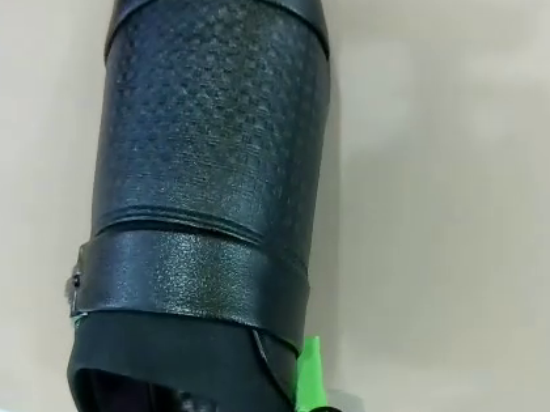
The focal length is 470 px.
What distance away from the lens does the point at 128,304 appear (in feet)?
0.36

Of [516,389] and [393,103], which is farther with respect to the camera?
[516,389]

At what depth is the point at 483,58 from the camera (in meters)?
0.17

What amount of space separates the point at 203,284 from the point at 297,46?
7.7cm

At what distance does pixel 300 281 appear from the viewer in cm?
13.0

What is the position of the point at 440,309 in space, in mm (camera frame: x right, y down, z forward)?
(74, 46, 200)

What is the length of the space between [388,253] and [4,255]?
0.677 feet

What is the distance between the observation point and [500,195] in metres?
0.18

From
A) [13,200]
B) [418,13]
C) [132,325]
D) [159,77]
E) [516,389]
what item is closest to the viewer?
[132,325]

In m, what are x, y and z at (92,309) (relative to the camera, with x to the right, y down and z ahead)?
(-0.046, 0.026, 0.113)

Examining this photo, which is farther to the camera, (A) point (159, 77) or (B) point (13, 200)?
(B) point (13, 200)

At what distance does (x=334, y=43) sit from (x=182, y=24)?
6.8 centimetres

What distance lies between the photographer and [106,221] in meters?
0.12

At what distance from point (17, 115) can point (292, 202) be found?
163mm

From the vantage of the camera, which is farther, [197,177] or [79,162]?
[79,162]

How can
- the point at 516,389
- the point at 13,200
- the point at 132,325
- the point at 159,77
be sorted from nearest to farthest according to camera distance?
the point at 132,325
the point at 159,77
the point at 516,389
the point at 13,200

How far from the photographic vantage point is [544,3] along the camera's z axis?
15.5 cm

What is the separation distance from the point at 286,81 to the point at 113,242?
0.07 meters

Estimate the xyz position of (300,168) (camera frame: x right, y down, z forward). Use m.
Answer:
(0.007, -0.011, 0.135)

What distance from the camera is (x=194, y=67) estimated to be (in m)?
0.13

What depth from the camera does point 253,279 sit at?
115mm

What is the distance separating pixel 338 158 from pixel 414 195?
0.03 meters

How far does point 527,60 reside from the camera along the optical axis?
16.3 centimetres
